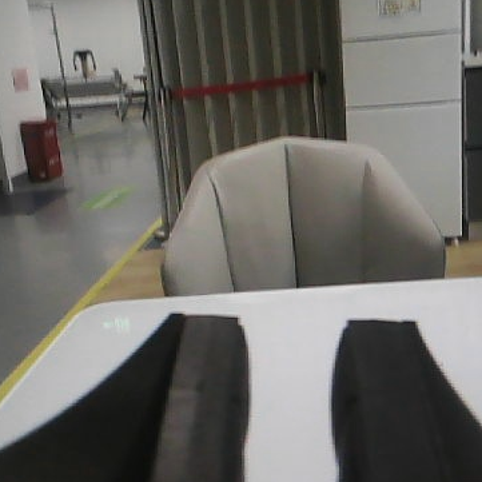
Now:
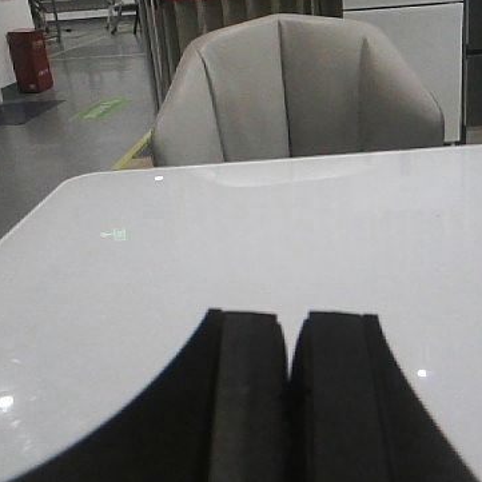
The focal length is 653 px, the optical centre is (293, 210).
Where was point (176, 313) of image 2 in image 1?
hidden
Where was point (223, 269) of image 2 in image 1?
hidden
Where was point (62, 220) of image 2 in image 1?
[74, 362]
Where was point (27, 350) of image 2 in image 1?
out of view
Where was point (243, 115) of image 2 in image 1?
[250, 236]
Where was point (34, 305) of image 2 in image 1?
hidden
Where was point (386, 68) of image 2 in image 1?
[388, 193]
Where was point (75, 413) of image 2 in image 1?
out of view
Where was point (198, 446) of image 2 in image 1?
on the gripper
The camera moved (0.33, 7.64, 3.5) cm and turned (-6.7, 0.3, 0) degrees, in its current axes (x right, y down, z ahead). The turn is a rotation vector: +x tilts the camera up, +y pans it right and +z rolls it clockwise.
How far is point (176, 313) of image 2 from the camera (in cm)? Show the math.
In image 1: hidden, so can't triangulate
Estimated depth ≈ 53.3 cm
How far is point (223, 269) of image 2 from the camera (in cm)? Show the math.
In image 1: hidden, so can't triangulate
Estimated depth ≈ 60.4 cm
